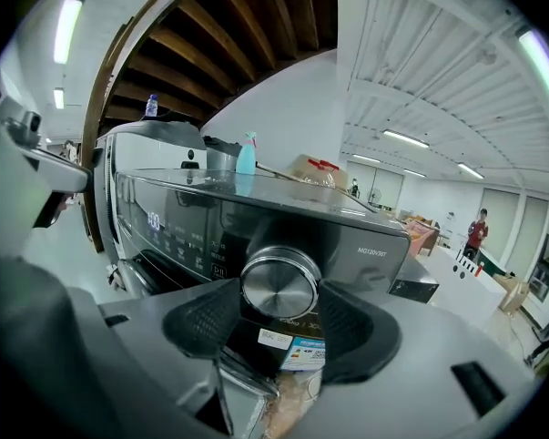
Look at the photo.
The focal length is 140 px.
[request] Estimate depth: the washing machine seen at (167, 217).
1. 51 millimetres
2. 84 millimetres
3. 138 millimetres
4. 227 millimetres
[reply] 3.
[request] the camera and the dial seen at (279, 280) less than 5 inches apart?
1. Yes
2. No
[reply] 1.
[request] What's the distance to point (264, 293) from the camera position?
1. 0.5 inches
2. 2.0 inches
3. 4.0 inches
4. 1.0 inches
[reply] 3.
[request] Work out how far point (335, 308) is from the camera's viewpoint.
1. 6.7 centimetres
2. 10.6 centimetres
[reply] 1.
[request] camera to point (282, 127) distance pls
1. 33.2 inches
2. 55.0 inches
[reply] 2.
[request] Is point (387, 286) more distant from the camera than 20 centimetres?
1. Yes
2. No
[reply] 2.
